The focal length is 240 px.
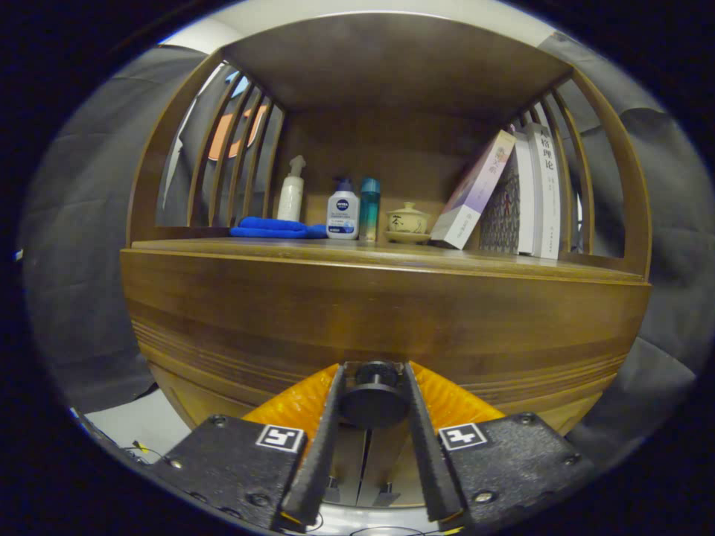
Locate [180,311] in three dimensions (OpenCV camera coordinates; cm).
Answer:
(-14.8, 4.0, 15.4)

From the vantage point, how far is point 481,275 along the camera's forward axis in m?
0.120

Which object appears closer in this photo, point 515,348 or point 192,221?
point 515,348

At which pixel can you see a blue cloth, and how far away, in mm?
[271,227], 354 mm

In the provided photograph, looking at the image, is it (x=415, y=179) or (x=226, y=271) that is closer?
(x=226, y=271)

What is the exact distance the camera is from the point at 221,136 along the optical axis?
0.733 m

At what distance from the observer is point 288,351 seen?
14.7cm

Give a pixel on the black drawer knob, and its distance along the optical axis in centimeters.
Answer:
[375, 399], 10.0 centimeters

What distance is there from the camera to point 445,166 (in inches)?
17.35

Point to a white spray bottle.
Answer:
[291,193]

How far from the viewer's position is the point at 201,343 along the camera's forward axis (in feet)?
0.513

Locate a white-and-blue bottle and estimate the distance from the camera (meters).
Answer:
(342, 212), 0.435 meters

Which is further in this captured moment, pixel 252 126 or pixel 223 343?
pixel 252 126

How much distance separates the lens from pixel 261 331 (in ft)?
0.481

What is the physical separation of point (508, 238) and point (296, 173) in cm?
42.6

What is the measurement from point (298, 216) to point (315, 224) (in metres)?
0.047

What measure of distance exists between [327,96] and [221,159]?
284mm

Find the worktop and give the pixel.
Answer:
[412,256]

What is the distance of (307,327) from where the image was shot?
14.2cm

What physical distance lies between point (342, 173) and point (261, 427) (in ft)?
1.646

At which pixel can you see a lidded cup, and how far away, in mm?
(407, 221), 393 mm

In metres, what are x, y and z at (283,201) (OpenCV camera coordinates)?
(-0.149, -0.151, 0.444)

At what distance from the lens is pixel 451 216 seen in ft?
1.071
